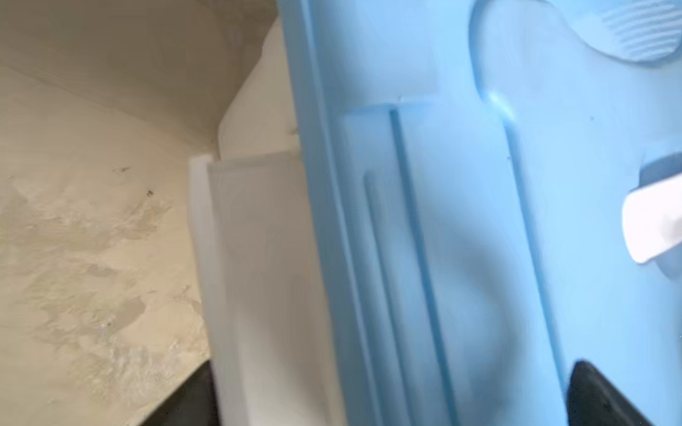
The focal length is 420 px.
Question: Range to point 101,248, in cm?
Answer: Close to 22.1 centimeters.

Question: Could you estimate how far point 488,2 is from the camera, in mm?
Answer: I'd estimate 107 millimeters.

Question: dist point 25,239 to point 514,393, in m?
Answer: Estimated: 0.210 meters.

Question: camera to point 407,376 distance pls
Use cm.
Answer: About 8.4 centimeters from the camera.

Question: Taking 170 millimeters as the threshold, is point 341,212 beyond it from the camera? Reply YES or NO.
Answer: NO

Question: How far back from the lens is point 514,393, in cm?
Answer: 9.8 centimeters from the camera.

